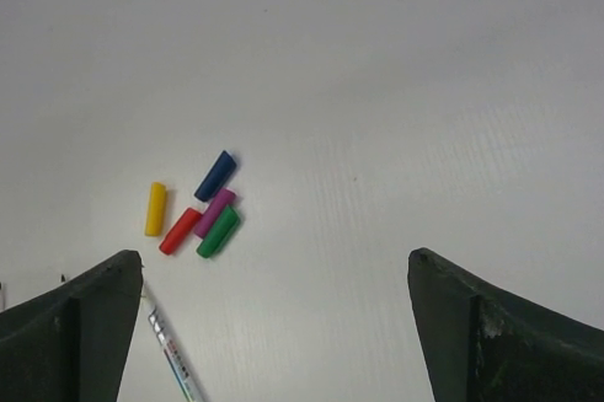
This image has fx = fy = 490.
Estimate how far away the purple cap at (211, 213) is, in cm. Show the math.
Actual size: about 4.1 cm
Edges: (195, 234), (230, 191)
Size in the image = sqrt((230 - 195)^2 + (234 - 191)^2) = 55 px
Distance from the camera = focal length * actual size / size in the image = 490 * 4.1 / 55 = 36.5 cm
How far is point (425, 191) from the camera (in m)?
0.31
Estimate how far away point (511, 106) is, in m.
0.30
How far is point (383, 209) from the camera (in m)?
0.32
